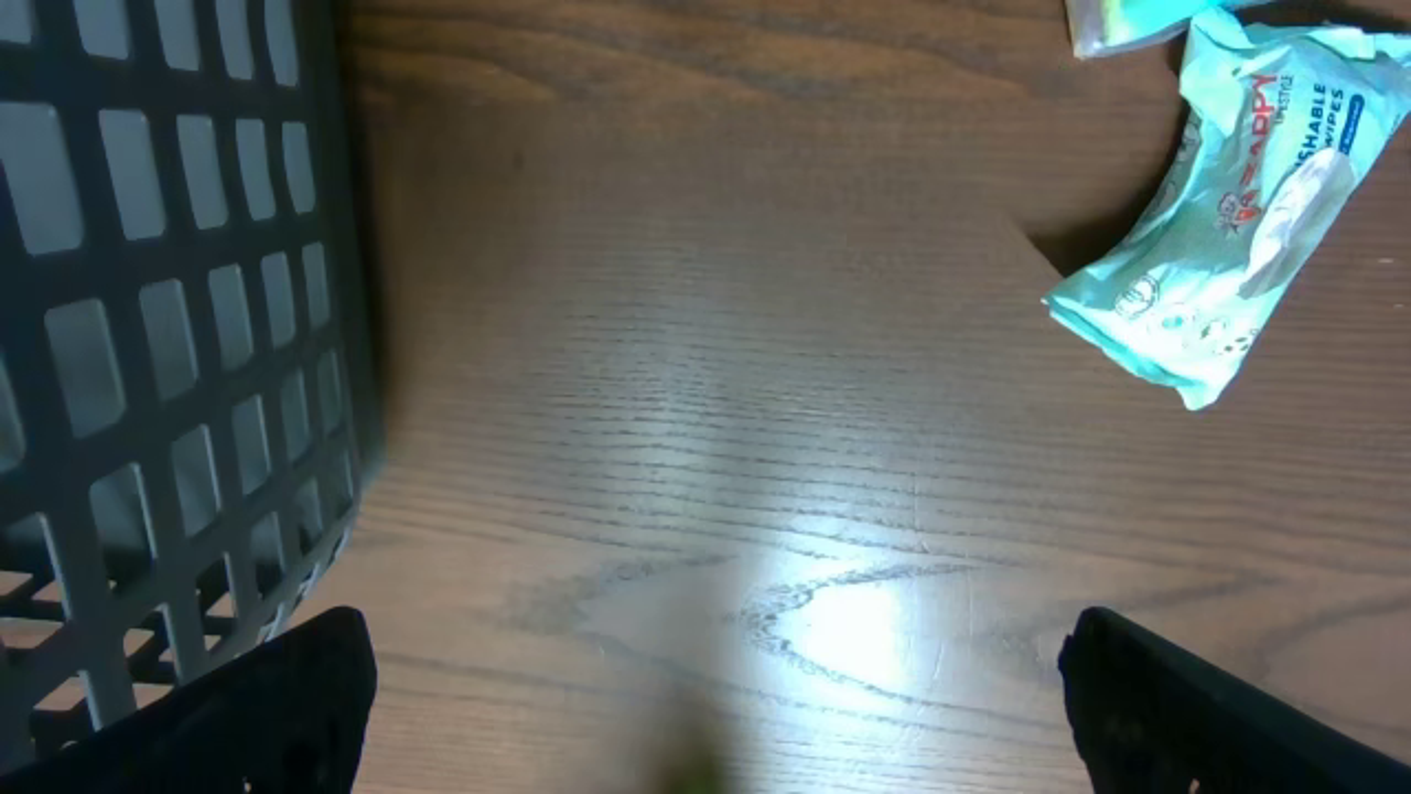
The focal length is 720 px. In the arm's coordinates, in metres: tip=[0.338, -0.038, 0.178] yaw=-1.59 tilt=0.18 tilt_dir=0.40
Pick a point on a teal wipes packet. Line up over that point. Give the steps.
Teal wipes packet: pixel (1295, 91)
Spot straight below the gripper: (745, 344)
Error right in the image ≈ 0.152 m
Error up in the image ≈ 0.086 m
Image right, in the arm's axes = (cos(yaw), sin(yaw)) = (cos(-1.59), sin(-1.59)) = (-0.019, -1.000)
Image up, in the arm's axes = (-sin(yaw), cos(yaw)) = (1.000, -0.019)
Move = error right · image right + error up · image up = 0.152 · (-0.019, -1.000) + 0.086 · (1.000, -0.019) = (0.083, -0.154) m
Target = tip + move = (0.338, -0.038) + (0.083, -0.154) = (0.421, -0.192) m
Length of the move = √(0.083² + (-0.154)²) = 0.175 m
Lined up before moving (within 0.02 m)? 0.175 ≥ 0.02, so no
